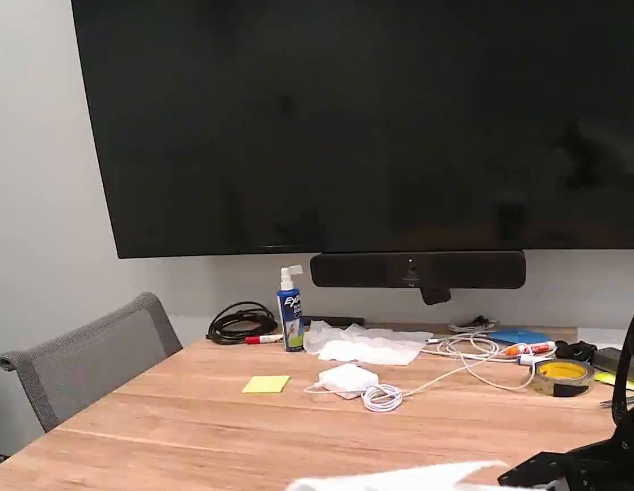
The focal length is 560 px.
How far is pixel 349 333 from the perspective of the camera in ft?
4.23

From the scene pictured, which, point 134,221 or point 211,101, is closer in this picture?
point 211,101

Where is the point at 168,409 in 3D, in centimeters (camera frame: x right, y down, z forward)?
(-28.1, 29.4, 99.8)

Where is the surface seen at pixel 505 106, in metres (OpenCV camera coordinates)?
(0.354, -0.270, 1.067)

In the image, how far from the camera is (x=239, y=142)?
4.275 ft

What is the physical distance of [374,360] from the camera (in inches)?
44.27

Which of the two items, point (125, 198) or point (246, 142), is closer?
point (246, 142)

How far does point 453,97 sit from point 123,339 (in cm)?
86.6

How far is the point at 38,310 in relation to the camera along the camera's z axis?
6.164 feet

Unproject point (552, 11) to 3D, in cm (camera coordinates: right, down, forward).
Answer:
(41.9, -43.2, 100.6)

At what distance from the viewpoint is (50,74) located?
64.82 inches

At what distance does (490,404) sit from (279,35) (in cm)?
86.2

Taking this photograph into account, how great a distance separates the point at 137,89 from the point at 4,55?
2.156 ft

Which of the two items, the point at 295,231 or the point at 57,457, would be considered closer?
the point at 57,457

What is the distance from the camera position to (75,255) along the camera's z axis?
1.75 meters

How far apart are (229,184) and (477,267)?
0.60 metres

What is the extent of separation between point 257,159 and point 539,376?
30.16 inches

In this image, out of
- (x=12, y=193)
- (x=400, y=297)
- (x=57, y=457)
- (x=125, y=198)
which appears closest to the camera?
(x=57, y=457)

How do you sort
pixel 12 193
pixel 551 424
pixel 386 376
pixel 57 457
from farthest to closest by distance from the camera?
pixel 12 193 → pixel 386 376 → pixel 57 457 → pixel 551 424

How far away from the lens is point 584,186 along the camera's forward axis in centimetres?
103.0

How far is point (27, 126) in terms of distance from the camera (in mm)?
1724

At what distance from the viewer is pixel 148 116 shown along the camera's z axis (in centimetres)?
138.4

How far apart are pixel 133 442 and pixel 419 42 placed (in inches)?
35.55
